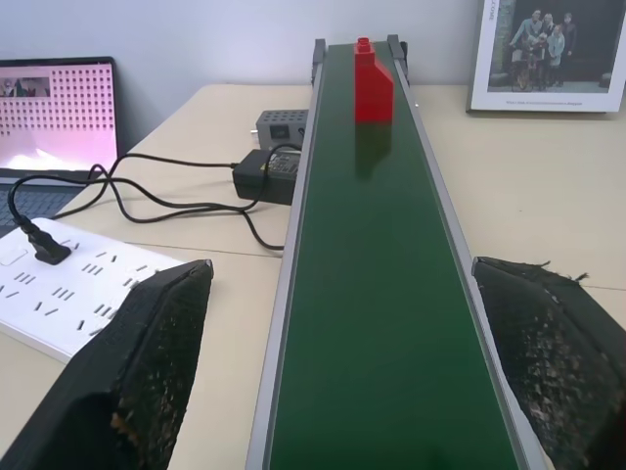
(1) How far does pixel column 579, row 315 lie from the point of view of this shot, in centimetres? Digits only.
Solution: 7
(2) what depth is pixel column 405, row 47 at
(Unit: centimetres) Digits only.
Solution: 55
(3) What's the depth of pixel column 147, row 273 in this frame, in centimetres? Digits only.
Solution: 26
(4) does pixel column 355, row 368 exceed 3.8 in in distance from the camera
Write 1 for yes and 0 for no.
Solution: 1
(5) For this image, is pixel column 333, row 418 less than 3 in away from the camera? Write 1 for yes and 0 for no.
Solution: 0
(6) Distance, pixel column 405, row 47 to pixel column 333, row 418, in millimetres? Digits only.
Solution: 551
